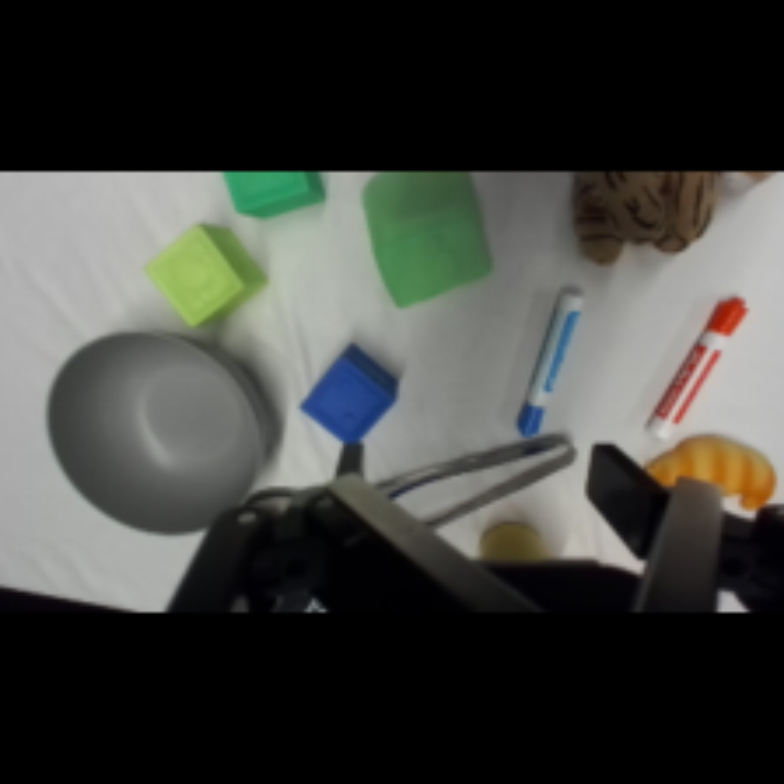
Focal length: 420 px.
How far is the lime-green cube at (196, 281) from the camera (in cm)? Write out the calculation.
Real span ≈ 7.3 cm
Endpoints: (169, 303), (243, 245)
Span in pixels = √((243 - 169)² + (303 - 245)²) = 94 px
Distance from the camera = focal length · real span / span in pixels = 420 · 7.3 / 94 = 32.6 cm
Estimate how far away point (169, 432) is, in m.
0.390
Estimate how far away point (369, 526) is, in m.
0.092
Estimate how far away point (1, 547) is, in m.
0.437
